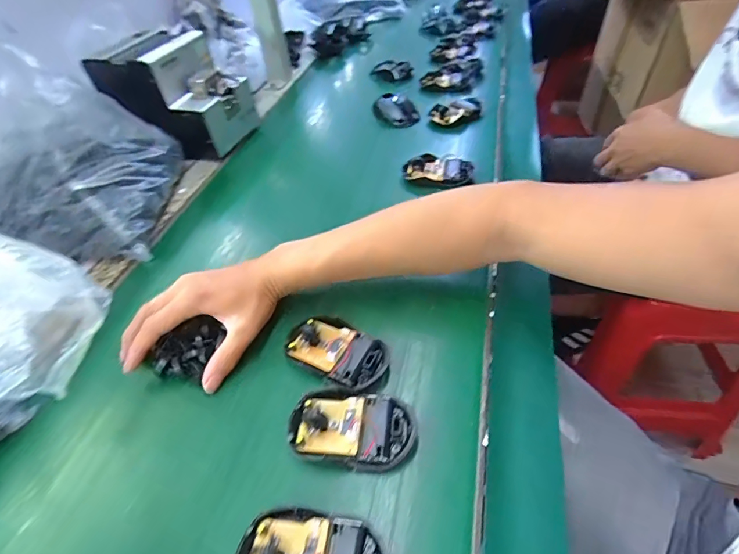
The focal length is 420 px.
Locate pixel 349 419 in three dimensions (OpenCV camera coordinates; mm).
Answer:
(-16, 111, 325)

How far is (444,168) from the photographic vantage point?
0.561 metres

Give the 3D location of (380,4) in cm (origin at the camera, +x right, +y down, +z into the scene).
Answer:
(3.1, -74.7, 114.2)

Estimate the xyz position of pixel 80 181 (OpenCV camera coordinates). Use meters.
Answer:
(-0.343, -0.113, 0.495)

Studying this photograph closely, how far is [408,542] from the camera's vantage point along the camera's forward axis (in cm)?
28.0

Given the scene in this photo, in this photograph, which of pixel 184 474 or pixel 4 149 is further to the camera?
pixel 4 149

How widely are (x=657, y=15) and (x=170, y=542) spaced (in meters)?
1.354

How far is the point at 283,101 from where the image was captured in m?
0.782

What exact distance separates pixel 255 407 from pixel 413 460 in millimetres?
139

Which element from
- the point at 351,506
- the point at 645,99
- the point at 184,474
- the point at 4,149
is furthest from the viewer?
the point at 645,99

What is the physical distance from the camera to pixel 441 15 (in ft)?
3.421

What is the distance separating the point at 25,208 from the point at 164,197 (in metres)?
0.149

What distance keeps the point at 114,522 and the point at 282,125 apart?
0.630m

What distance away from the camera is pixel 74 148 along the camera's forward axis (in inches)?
19.55

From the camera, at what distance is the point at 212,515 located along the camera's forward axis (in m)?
0.307

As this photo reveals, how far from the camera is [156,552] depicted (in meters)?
0.297

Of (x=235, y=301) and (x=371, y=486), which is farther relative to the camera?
(x=235, y=301)

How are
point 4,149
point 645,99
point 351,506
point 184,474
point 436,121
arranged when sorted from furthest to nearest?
point 645,99 → point 436,121 → point 4,149 → point 184,474 → point 351,506

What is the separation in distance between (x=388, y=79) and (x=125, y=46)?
1.498ft

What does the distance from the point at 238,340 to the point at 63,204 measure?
30.9cm

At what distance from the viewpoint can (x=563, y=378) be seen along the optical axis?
0.503 m

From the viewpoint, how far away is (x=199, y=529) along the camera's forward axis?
0.992 ft

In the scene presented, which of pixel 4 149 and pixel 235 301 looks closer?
pixel 235 301
